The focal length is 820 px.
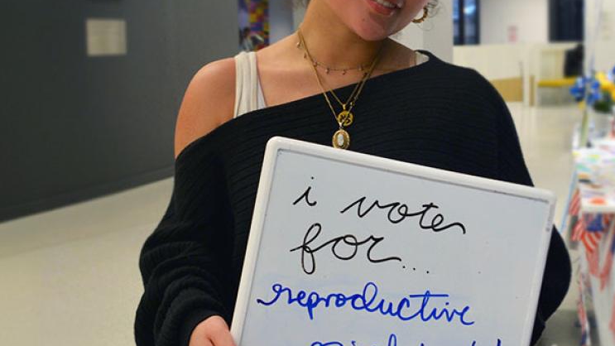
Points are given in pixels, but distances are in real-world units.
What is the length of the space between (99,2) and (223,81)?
14.9 inches

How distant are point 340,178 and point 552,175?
0.63 meters

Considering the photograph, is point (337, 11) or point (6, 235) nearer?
point (337, 11)

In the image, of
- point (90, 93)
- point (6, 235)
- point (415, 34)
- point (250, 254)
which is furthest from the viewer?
point (6, 235)

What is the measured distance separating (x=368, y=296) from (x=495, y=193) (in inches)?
5.0

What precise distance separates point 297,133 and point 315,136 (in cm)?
2

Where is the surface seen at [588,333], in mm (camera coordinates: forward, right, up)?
(2364, 825, -473)

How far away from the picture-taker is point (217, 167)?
729 mm

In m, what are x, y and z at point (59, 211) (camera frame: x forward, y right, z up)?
(1.91, -0.56, -0.09)

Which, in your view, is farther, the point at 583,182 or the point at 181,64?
the point at 583,182

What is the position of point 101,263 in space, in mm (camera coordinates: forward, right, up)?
(1377, -334, -147)

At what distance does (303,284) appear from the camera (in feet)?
2.06

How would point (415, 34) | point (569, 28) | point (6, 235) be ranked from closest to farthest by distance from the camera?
point (415, 34), point (569, 28), point (6, 235)

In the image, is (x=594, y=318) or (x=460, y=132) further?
(x=594, y=318)

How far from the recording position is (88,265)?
1.62 metres

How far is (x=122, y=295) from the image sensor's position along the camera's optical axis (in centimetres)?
118

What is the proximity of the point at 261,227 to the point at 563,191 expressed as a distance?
201 centimetres

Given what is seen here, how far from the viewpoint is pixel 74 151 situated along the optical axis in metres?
1.37

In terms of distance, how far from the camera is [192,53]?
805 millimetres

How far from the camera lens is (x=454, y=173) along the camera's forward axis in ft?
1.97

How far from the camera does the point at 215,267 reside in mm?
744

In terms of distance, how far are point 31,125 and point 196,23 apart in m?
1.54

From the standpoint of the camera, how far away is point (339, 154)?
0.60m
